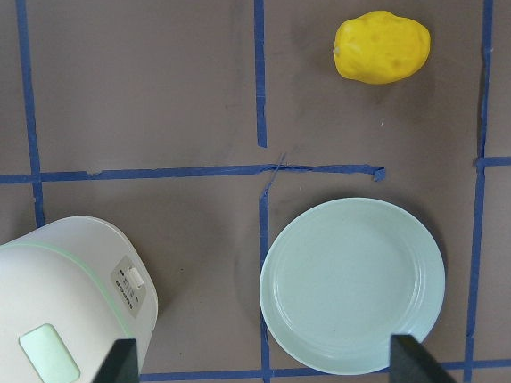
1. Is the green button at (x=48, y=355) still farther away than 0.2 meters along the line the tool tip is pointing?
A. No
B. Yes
A
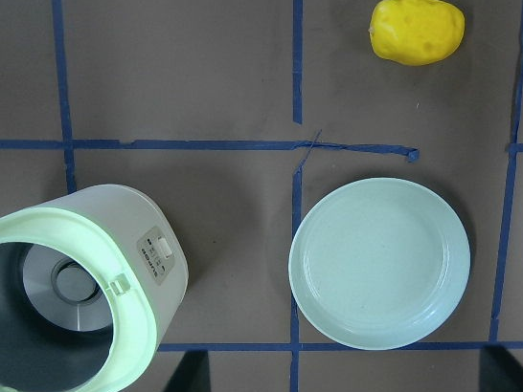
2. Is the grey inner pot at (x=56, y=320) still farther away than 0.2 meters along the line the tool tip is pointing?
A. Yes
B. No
A
